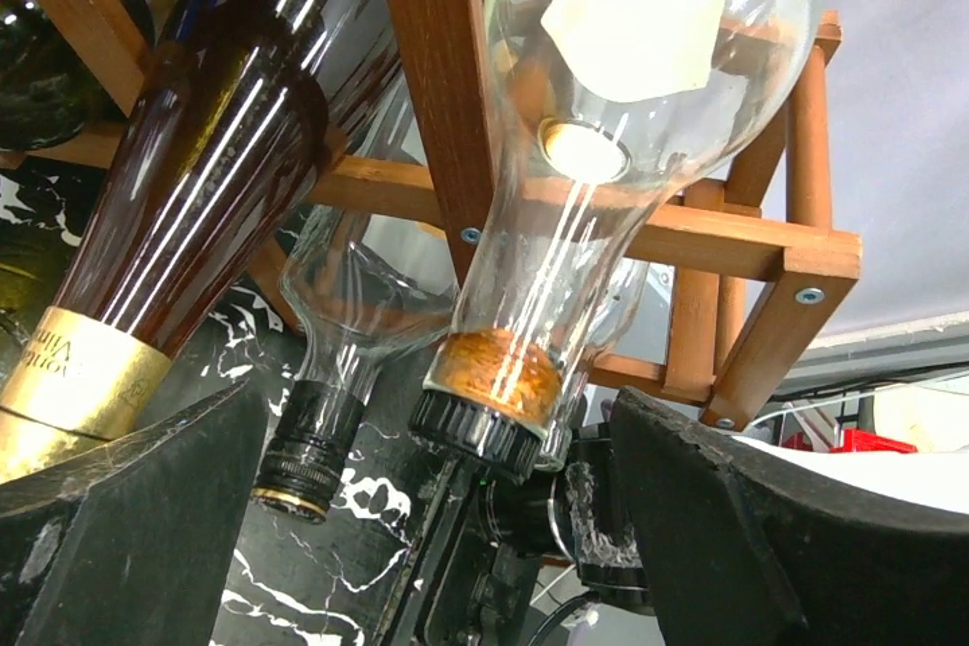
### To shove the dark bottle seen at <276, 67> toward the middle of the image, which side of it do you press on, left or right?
left

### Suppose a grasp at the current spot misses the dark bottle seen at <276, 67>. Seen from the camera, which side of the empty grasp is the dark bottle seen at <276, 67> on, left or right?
left

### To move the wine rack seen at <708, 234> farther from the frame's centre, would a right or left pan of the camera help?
left

